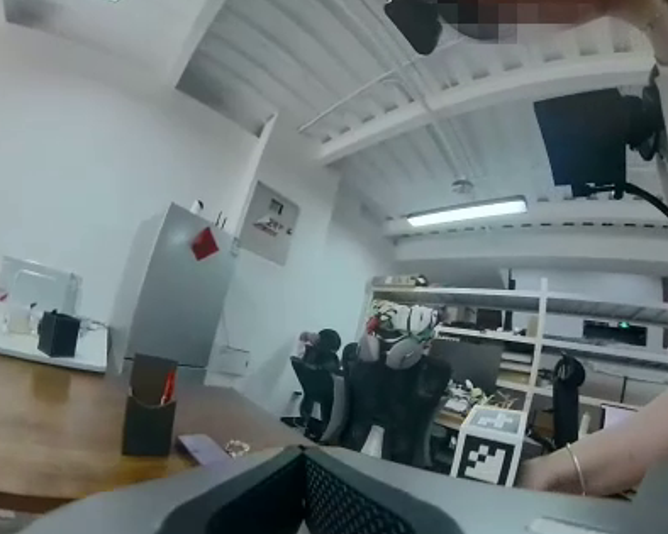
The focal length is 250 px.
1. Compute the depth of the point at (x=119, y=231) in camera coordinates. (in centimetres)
~148.9 centimetres
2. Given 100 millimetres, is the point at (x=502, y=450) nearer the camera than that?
No
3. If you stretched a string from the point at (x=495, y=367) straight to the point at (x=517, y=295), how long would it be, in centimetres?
~84.5 centimetres
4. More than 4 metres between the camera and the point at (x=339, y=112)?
No
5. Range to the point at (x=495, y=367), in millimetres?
~1929 millimetres
